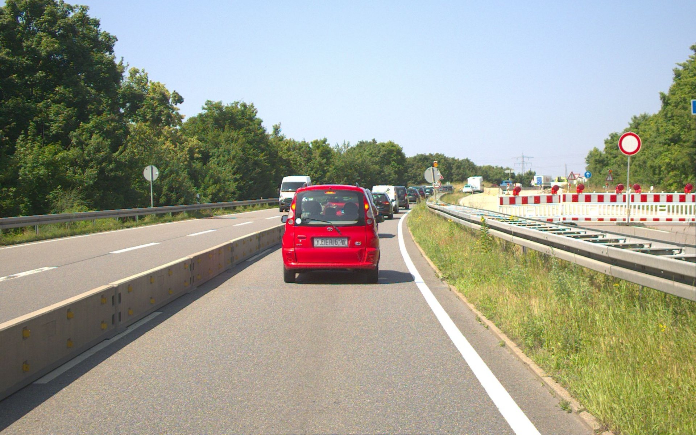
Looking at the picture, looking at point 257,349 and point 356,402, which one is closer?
point 356,402

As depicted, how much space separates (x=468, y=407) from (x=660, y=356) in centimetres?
144

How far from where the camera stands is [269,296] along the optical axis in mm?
18278

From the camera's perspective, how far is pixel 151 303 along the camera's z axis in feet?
48.5

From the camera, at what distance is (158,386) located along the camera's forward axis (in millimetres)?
9726

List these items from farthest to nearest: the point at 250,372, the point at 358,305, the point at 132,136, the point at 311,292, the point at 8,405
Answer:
the point at 132,136
the point at 311,292
the point at 358,305
the point at 250,372
the point at 8,405

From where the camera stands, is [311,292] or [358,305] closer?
[358,305]

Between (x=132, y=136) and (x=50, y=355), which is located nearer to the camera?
(x=50, y=355)

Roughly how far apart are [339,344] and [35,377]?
3743mm

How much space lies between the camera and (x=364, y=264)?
20185mm

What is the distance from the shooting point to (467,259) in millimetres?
24286

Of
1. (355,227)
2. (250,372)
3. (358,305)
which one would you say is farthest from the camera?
(355,227)

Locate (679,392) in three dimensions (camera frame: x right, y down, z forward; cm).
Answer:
(219, 117, 812)

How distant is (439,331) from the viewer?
13.7 metres

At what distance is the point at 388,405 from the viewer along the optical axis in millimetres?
8986

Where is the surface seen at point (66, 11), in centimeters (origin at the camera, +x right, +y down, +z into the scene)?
(-1465, -1052, 6530)

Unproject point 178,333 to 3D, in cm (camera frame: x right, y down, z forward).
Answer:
(-180, 128, 1337)

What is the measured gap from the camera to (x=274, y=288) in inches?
780

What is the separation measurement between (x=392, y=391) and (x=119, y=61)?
5893 centimetres

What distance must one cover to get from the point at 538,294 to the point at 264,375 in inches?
207

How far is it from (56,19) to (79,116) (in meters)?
5.51

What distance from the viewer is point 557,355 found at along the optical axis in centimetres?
1070

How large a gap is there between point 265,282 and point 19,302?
4.76 metres
